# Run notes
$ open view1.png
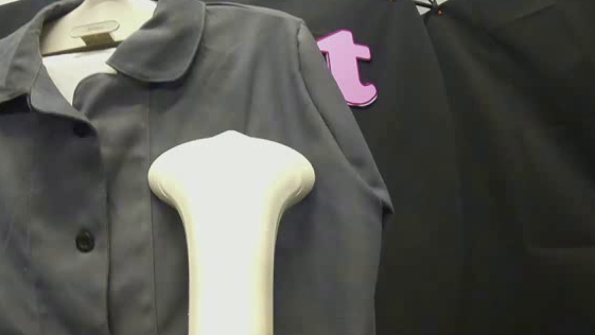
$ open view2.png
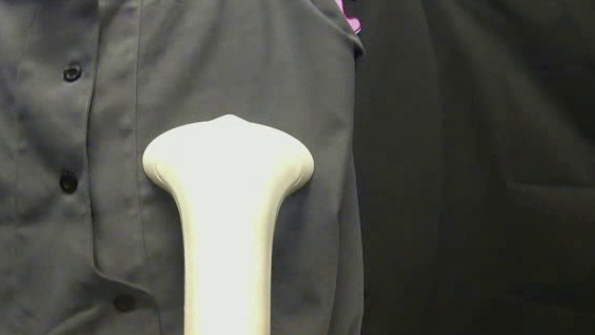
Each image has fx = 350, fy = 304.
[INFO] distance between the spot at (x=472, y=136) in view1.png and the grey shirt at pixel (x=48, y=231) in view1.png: 122cm
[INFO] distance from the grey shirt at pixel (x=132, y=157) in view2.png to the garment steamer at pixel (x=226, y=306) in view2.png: 16cm
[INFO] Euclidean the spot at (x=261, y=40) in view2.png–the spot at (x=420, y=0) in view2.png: 124cm
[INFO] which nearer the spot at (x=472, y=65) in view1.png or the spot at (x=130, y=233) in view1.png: The spot at (x=130, y=233) in view1.png
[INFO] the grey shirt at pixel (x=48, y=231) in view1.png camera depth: 21cm
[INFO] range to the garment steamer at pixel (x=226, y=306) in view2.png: 12cm
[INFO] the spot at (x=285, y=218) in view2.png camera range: 25cm
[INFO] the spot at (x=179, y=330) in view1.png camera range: 22cm
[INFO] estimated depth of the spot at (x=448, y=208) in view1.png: 107cm
